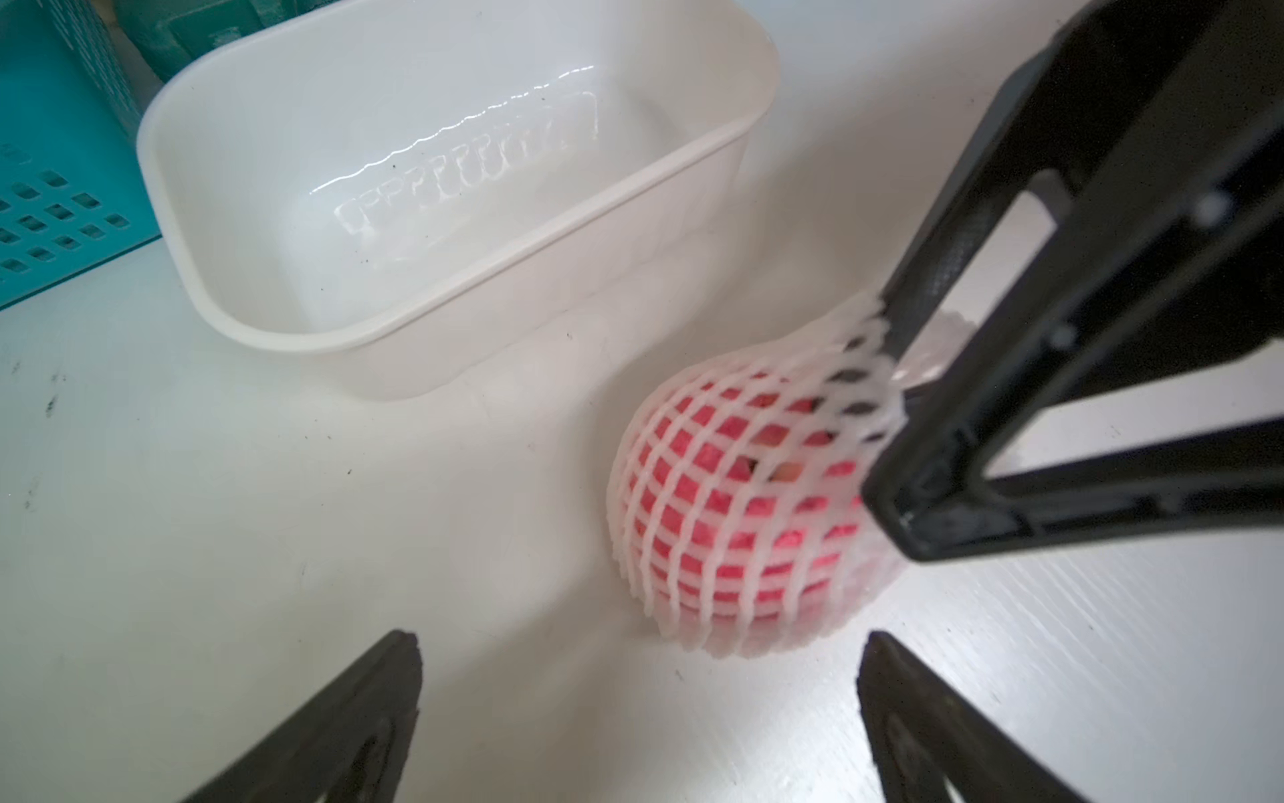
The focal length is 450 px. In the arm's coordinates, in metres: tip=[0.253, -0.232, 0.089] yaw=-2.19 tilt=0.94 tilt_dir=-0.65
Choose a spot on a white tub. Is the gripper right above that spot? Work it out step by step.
White tub: pixel (412, 168)
Spot straight below the gripper: (633, 647)
Gap right in the picture ≈ -0.123 m
Gap up in the picture ≈ 0.218 m
Picture right, in the arm's axes = (cos(yaw), sin(yaw)) = (cos(-2.19), sin(-2.19)) = (-0.580, -0.814)
Picture up, in the arm's axes = (-sin(yaw), cos(yaw)) = (0.814, -0.580)
Move = gap right * picture right + gap up * picture up = -0.123 * (-0.580, -0.814) + 0.218 * (0.814, -0.580) = (0.249, -0.026) m
Target = tip + move = (0.253, -0.232) + (0.249, -0.026) = (0.502, -0.258) m
Length of the move = sqrt(0.249^2 + (-0.026)^2) = 0.250 m
Lined up (within 0.02 m)? 0.250 >= 0.02, so no
